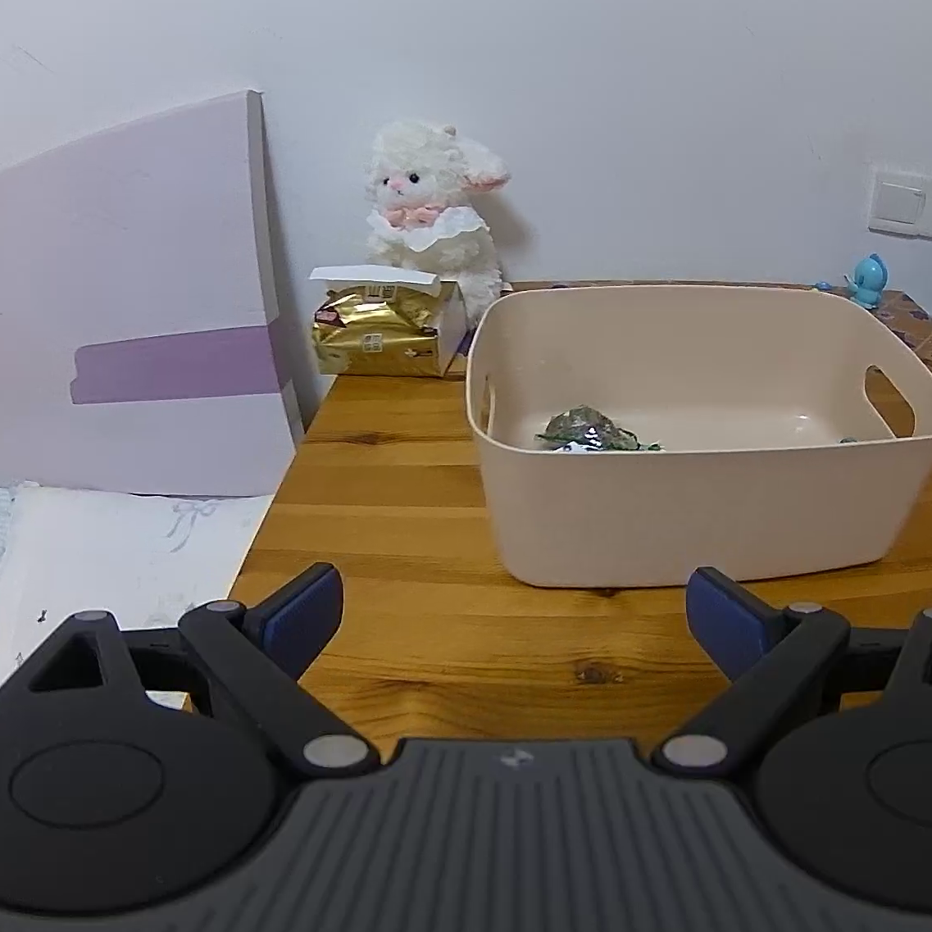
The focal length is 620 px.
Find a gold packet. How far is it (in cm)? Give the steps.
Pixel: (381, 322)
Edges: (313, 319), (466, 322)
Size in pixels = √((466 − 313)² + (322 − 319)²) = 153 px
True size ≈ 15.4 cm
Distance = focal length × true size ÷ size in pixels = 620 × 15.4 ÷ 153 = 62.4 cm
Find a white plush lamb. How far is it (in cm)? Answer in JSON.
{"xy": [426, 175], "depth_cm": 59.4}
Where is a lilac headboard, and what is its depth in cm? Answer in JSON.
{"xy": [71, 322], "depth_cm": 70.1}
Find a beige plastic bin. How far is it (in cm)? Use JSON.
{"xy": [750, 382], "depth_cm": 48.4}
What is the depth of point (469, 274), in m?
0.641
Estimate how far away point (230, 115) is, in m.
0.599
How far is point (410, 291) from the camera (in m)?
0.580
